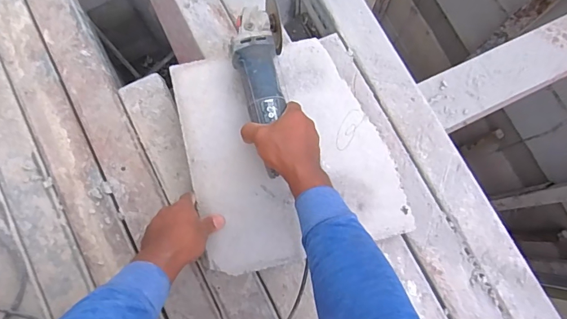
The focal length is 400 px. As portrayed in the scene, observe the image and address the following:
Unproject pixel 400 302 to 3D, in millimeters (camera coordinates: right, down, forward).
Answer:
(113, 138, 387)

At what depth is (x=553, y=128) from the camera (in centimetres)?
182.0

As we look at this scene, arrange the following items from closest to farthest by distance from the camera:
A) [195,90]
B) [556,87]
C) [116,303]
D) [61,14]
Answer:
[116,303] → [195,90] → [61,14] → [556,87]

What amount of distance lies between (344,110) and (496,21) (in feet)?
5.301

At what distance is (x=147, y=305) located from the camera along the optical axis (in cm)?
40.6

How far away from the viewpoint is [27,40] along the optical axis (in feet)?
2.383

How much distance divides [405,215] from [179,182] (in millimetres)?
375

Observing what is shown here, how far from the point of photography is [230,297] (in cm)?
64.3

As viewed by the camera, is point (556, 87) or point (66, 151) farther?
point (556, 87)

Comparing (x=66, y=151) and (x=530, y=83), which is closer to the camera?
(x=66, y=151)

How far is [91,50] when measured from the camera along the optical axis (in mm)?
721

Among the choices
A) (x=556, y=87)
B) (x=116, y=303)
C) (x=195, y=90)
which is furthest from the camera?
(x=556, y=87)

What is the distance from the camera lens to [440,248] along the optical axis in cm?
66.4

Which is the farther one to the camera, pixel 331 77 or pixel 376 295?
pixel 331 77

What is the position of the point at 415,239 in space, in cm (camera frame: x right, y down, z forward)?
(21.9, 13.3, 66.5)

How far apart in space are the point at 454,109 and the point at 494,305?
35.1 centimetres

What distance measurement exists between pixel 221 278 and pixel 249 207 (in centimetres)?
13.1

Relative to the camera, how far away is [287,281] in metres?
0.652

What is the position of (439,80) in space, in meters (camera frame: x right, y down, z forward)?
(0.299, -0.151, 0.771)

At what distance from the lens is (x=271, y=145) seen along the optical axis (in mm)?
533

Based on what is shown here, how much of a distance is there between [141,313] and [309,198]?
0.718 feet

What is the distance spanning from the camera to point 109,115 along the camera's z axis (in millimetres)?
698

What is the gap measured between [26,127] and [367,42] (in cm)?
61.7
